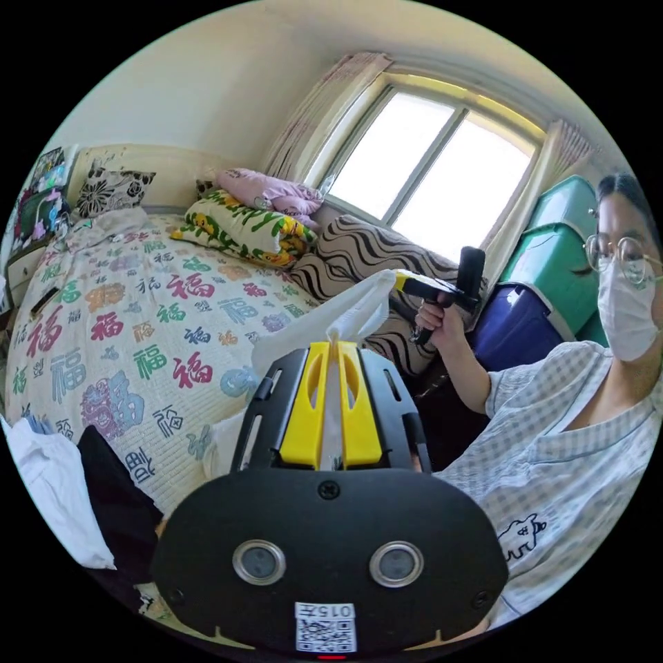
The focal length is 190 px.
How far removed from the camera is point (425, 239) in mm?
1258

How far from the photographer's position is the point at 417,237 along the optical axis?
1.28 m

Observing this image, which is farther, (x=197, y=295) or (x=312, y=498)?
(x=197, y=295)

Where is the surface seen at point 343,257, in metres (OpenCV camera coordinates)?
(0.046, -0.473, 1.080)

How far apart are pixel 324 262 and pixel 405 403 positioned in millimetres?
1173

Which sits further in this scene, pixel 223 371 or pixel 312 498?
pixel 223 371

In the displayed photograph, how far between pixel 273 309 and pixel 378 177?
1.41m

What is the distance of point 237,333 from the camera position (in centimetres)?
62.8

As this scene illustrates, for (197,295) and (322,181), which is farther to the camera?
(322,181)

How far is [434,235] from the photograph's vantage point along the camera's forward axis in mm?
1221

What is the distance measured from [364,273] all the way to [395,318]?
303 millimetres

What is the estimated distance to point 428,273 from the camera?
873 mm

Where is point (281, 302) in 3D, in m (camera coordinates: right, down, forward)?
(-0.270, -0.181, 0.932)

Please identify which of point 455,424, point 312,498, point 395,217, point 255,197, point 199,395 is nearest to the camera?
point 312,498

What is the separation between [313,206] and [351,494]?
154.0 cm

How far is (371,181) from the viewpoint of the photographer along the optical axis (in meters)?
1.28

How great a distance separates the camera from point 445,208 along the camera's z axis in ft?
3.68

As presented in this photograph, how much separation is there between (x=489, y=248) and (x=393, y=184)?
88.9 centimetres

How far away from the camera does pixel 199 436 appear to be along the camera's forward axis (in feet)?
1.12

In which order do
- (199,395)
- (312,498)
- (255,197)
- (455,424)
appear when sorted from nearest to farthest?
(312,498) → (199,395) → (455,424) → (255,197)

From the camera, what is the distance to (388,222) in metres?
1.30

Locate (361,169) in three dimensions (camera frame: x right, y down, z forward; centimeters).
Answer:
(22.0, -143.9, 127.1)

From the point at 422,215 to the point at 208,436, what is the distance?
1.72 metres
